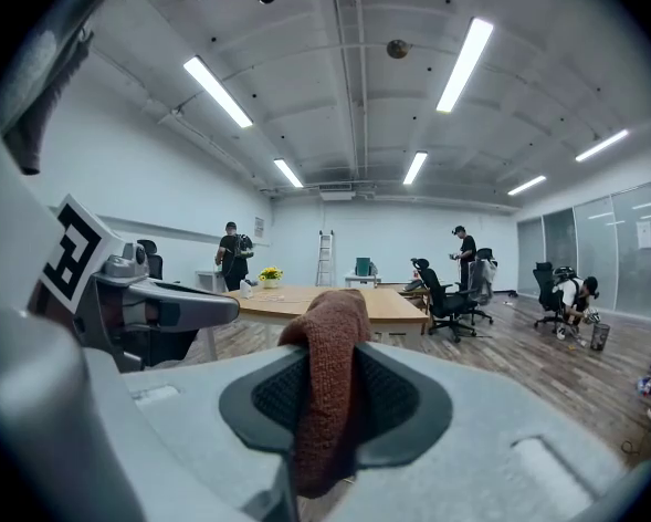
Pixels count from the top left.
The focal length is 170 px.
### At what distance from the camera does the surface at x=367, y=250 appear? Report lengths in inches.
182.0 in

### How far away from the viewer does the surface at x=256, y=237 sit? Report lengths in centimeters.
468.4 cm

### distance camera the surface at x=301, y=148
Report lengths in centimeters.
326.0 cm

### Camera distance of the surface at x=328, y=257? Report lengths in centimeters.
483.5 cm

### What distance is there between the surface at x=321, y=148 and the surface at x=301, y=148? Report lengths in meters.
0.439 m

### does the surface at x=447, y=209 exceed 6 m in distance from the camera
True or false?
false

